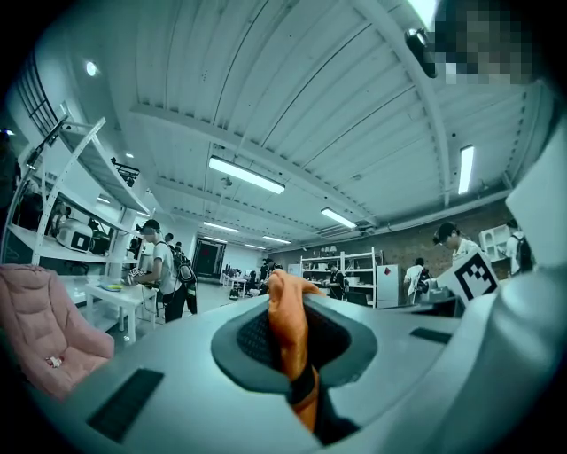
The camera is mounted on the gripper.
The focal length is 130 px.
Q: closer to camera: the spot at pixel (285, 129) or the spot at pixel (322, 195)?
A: the spot at pixel (285, 129)
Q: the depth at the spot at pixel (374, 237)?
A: 3.87 meters
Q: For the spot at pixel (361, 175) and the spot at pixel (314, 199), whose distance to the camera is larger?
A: the spot at pixel (314, 199)
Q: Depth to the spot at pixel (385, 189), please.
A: 2.33 meters
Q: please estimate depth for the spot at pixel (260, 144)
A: 1.77 meters
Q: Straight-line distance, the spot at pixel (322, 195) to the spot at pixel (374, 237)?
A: 2.52 meters
